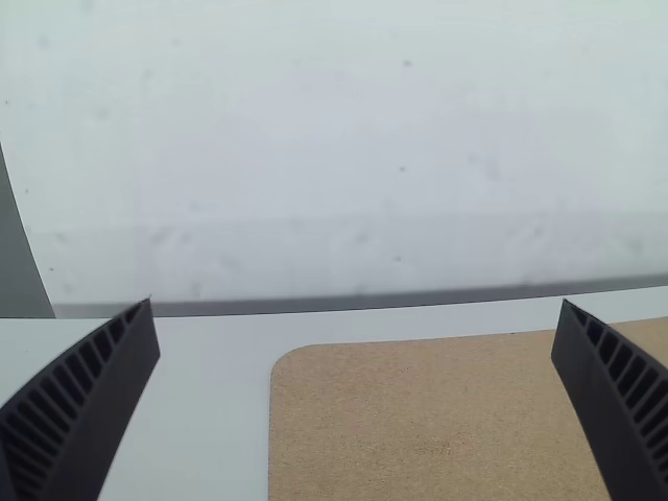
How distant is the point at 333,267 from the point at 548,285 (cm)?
About 36.2 cm
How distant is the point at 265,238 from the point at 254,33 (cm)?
About 30.2 cm
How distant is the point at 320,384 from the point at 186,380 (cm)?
About 11.7 cm
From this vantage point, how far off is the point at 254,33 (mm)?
About 629 mm
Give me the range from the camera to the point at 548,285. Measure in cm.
About 92.1 cm
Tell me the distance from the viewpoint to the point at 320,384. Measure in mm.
About 468 mm
